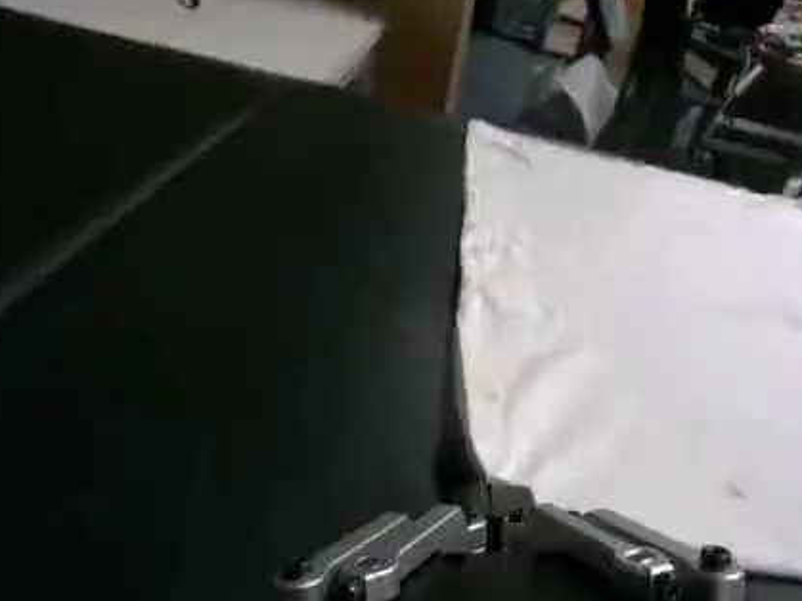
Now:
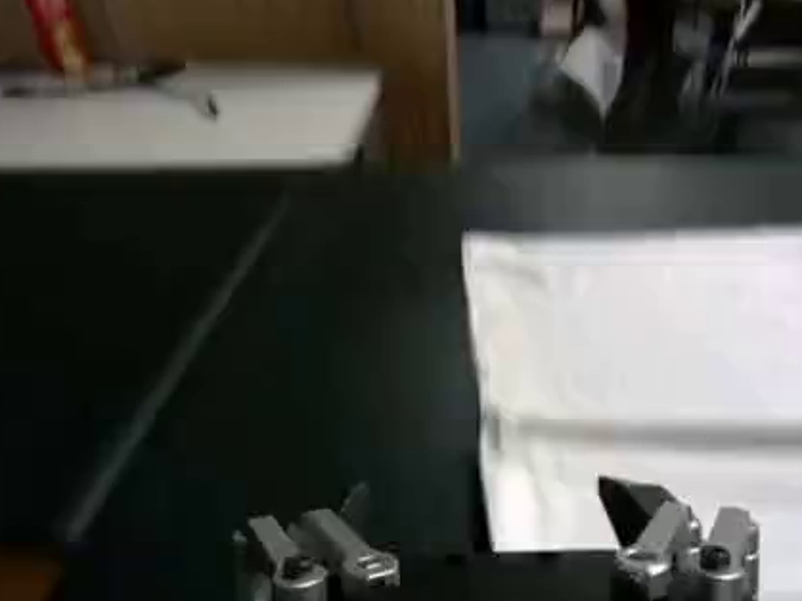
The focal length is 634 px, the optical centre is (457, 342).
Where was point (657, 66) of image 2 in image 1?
[661, 96]
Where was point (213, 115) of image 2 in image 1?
[193, 7]
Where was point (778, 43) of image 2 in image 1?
[758, 121]
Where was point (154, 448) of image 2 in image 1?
[12, 329]
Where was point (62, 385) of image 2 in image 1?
out of view
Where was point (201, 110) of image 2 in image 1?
out of view
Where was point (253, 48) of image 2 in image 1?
out of view
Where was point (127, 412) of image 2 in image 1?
out of view
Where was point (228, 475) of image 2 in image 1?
[106, 384]
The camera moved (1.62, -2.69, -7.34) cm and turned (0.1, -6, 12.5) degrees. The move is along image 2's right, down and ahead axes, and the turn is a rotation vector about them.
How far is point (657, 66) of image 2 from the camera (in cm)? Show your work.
In image 1: (661, 96)
Lens distortion: small
Without the rotation = (661, 96) rotated by (-0.1, 6, -12.5) degrees = (675, 42)
Shift in y = 42 − 66 = -24 px
Pixels from centre = 42 − 342 = -300 px
Depth = (focal length × move down − pixels from centre × move ahead) ÷ shift = (634 × (-2.69) − (-300) × (-7.34)) ÷ (-24) = (-1705.46 − 2202) ÷ (-24) = -3907.46 ÷ (-24) = 162.8 cm
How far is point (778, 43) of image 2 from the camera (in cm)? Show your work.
In image 1: (758, 121)
Lens distortion: small
Without the rotation = (758, 121) rotated by (-0.1, 6, -12.5) degrees = (784, 40)
Shift in x = 784 − 778 = 6 px, too small to triangulate
Depth by eye ≈ 369.2 cm
